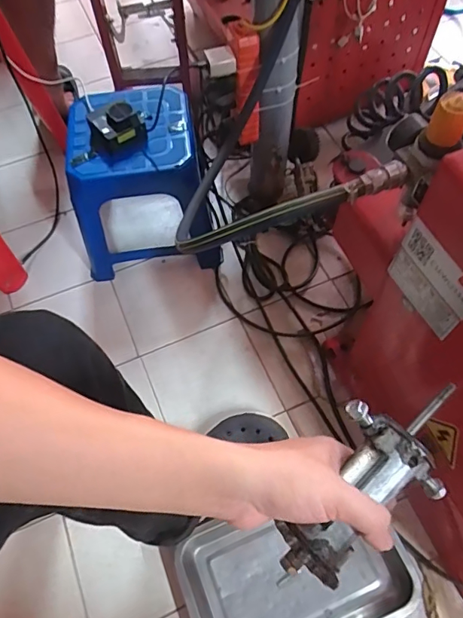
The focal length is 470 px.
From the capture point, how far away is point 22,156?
3.818 ft

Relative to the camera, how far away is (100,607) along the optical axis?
2.283 feet

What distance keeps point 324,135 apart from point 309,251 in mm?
378

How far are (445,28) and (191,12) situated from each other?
76.2 cm

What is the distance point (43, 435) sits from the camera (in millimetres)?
265

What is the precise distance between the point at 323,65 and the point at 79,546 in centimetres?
99.7

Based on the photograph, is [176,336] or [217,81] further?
[176,336]

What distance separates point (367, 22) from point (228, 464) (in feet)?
3.091

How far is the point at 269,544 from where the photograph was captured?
72.0cm

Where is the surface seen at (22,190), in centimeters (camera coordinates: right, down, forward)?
(-51.3, -29.0, 114.8)

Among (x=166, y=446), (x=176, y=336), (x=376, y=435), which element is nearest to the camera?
(x=166, y=446)

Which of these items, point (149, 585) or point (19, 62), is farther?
point (19, 62)

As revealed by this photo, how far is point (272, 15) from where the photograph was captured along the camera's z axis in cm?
67.8

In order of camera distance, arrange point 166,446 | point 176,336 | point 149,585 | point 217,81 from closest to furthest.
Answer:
point 166,446 < point 149,585 < point 217,81 < point 176,336

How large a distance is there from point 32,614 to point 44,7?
109.6 cm

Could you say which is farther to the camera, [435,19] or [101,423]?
[435,19]

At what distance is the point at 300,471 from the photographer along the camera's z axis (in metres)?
0.282

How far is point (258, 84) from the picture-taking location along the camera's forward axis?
742 mm

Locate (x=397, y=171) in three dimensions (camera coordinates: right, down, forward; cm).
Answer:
(15.7, -13.1, 44.7)

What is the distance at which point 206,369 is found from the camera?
87.8 cm

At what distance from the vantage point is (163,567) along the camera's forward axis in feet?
2.328

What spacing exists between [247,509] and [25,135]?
3.972 feet

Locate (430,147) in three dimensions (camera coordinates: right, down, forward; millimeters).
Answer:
(186, -151, 441)
